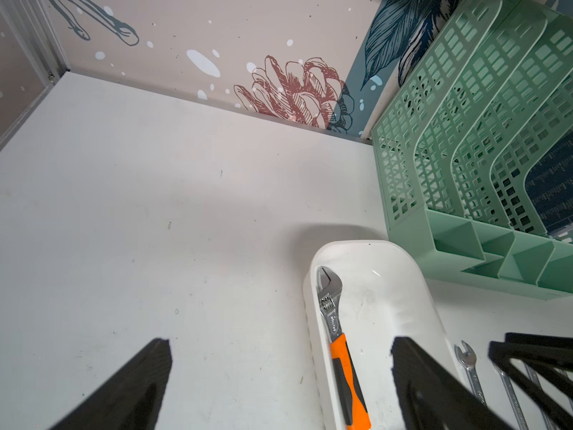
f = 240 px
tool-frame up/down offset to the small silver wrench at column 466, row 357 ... down by 255 mm
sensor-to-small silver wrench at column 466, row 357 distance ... 356 mm
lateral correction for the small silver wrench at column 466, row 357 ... right by 273 mm
